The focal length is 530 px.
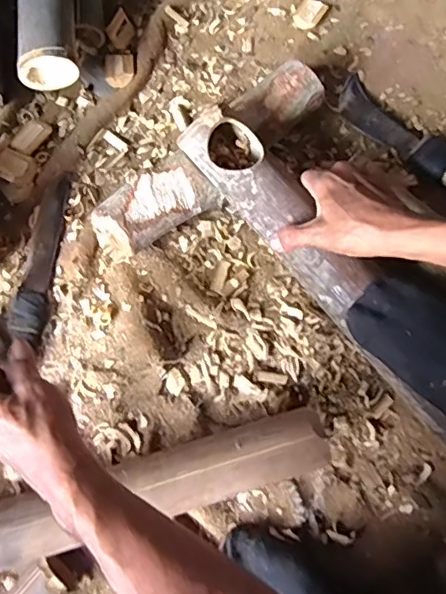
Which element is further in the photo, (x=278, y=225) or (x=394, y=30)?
(x=394, y=30)

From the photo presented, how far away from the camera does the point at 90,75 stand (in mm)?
670

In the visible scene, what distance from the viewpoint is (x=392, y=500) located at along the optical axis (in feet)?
2.125

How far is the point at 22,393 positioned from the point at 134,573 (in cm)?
15.3

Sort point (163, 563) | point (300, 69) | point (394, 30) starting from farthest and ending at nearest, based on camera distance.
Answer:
point (394, 30), point (300, 69), point (163, 563)

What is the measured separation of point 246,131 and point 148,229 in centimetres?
16.0

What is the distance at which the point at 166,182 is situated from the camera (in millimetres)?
610

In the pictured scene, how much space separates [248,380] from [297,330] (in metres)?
0.081

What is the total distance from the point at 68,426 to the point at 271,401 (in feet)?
0.896

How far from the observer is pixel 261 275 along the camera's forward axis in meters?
0.672

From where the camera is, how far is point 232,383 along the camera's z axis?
0.650 m

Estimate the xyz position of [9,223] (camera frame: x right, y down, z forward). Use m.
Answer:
(-0.271, -0.093, 0.642)

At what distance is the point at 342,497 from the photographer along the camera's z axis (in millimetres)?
641

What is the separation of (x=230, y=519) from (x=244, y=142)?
40.8 cm

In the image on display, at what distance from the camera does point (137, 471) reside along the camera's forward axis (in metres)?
0.562

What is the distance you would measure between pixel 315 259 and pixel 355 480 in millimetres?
244

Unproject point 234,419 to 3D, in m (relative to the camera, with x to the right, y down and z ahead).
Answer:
(0.009, 0.130, 0.646)

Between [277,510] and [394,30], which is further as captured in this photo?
[394,30]

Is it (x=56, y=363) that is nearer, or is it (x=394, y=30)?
(x=56, y=363)

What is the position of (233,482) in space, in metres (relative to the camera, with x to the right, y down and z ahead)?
(0.006, 0.171, 0.566)

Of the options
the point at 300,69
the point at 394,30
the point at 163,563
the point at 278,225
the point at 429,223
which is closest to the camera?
the point at 163,563

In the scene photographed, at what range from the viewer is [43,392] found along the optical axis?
0.440m

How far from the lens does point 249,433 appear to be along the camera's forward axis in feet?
1.904
